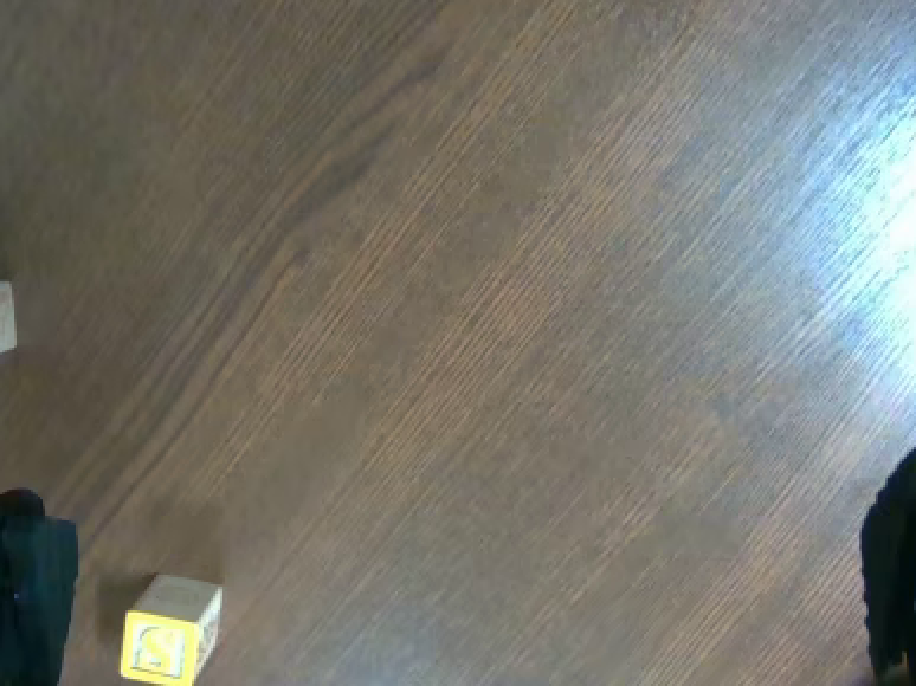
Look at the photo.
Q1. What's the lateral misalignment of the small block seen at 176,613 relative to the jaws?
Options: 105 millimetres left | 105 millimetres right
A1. 105 millimetres left

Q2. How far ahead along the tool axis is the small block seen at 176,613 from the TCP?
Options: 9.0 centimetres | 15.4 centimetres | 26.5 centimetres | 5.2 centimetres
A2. 15.4 centimetres

